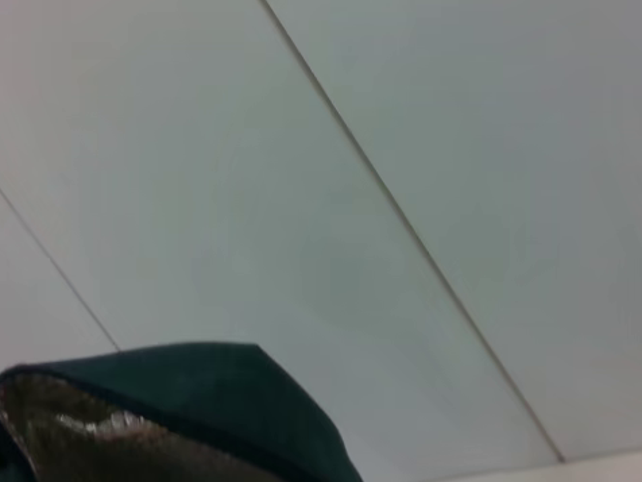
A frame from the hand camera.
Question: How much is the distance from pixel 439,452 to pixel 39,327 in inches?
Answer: It's about 16.1 inches.

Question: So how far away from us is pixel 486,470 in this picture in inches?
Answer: Around 20.7 inches.

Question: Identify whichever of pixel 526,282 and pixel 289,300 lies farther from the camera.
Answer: Pixel 289,300, I'd say.

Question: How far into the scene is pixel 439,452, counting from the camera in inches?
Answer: Pixel 439,452 sits about 21.2 inches away.

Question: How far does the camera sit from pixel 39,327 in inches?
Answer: It's roughly 30.0 inches from the lens.

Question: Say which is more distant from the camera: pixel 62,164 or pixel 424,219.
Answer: The farther one is pixel 62,164.

